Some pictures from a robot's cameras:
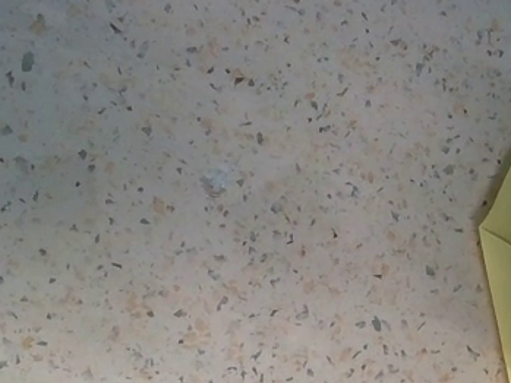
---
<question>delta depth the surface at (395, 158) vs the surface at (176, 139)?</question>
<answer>0.026 metres</answer>
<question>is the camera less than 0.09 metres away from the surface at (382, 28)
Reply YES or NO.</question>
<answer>NO</answer>
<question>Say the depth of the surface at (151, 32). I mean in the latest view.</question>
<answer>0.167 metres</answer>
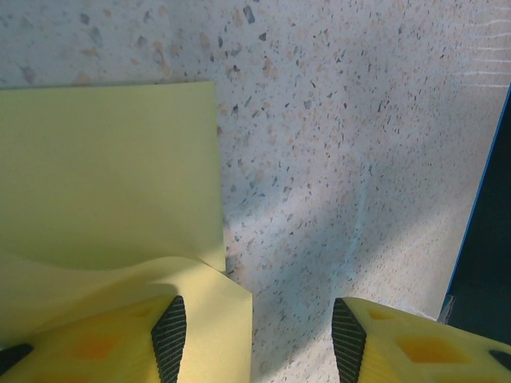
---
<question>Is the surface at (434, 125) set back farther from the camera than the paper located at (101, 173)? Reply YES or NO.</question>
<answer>YES</answer>
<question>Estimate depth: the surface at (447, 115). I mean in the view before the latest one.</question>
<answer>0.202 metres</answer>
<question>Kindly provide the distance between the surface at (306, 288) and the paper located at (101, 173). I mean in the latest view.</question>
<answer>0.118 metres</answer>
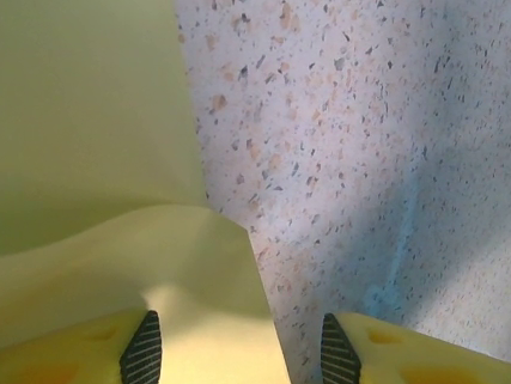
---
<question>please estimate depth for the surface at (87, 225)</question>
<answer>0.080 metres</answer>
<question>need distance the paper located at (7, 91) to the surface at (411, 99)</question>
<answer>0.131 metres</answer>
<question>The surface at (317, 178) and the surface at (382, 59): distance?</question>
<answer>0.041 metres</answer>
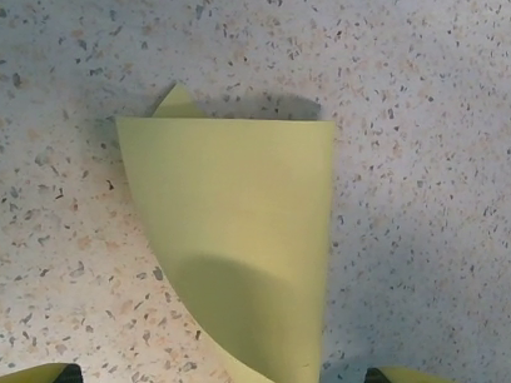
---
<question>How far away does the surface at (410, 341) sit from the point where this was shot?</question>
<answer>0.250 metres</answer>
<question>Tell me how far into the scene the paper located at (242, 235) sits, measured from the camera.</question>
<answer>0.171 metres</answer>
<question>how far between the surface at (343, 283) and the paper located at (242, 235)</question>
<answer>0.065 metres</answer>
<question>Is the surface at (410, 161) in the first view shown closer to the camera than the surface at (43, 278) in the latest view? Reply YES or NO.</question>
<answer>NO</answer>
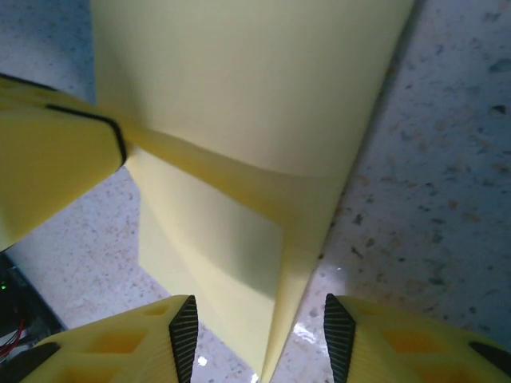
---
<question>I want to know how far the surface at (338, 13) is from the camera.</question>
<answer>0.073 metres</answer>
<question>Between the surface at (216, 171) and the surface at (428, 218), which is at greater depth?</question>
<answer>The surface at (216, 171)</answer>
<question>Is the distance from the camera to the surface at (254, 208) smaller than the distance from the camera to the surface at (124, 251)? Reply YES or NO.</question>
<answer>YES</answer>
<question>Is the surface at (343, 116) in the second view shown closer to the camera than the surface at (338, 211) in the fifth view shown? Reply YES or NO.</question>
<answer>NO</answer>
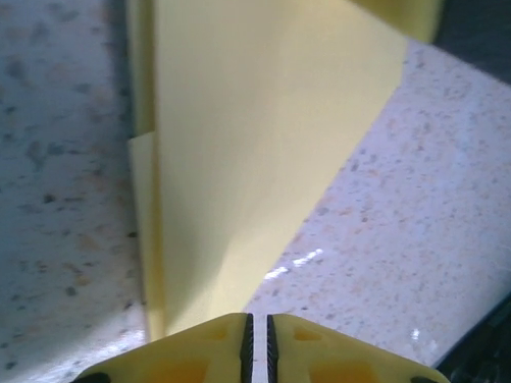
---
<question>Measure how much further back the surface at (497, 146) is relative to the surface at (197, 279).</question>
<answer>0.104 metres</answer>
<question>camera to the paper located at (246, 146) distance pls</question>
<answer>0.101 metres</answer>
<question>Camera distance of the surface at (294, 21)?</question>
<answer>0.096 metres</answer>
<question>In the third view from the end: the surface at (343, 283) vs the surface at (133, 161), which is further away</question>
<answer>The surface at (343, 283)</answer>
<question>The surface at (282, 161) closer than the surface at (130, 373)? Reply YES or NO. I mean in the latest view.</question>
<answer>NO</answer>
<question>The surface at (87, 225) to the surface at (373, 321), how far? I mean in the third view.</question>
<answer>0.054 metres</answer>
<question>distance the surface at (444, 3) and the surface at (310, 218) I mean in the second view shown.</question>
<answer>0.154 metres</answer>
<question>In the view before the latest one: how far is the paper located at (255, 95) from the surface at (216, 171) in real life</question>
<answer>0.032 metres</answer>
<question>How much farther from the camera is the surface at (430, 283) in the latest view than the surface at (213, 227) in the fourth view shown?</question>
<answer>0.063 metres</answer>
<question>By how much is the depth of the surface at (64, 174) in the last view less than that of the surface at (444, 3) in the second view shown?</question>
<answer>0.113 metres</answer>
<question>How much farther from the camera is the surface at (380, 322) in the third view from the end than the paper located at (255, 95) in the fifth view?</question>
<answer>0.140 metres</answer>
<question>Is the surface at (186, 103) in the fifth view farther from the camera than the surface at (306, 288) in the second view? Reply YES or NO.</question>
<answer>NO</answer>
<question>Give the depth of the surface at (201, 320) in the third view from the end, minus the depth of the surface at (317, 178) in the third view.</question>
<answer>0.039 metres</answer>
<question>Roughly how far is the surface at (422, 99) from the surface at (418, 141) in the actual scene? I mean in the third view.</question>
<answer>0.016 metres</answer>
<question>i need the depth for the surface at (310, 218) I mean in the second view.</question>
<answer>0.143 metres</answer>
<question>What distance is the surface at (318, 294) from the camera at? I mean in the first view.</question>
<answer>0.185 metres</answer>
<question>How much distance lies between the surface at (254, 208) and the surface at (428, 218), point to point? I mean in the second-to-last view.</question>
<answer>0.053 metres</answer>
